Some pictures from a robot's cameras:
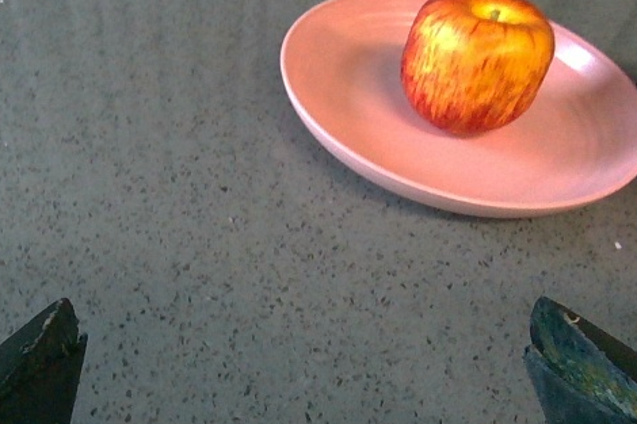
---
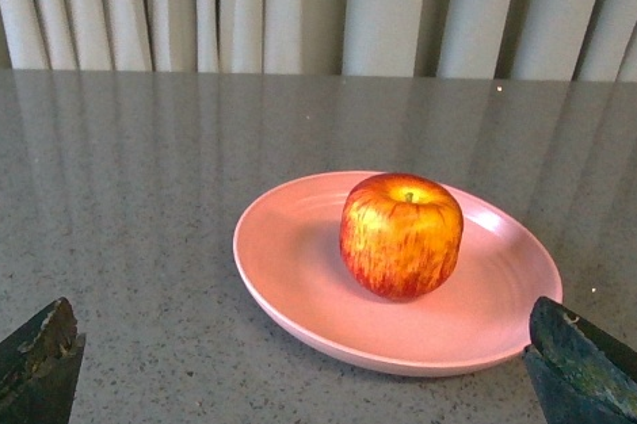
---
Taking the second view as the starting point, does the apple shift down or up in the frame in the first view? Up.
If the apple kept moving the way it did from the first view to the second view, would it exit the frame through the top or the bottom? The bottom.
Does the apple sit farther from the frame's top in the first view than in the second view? No.
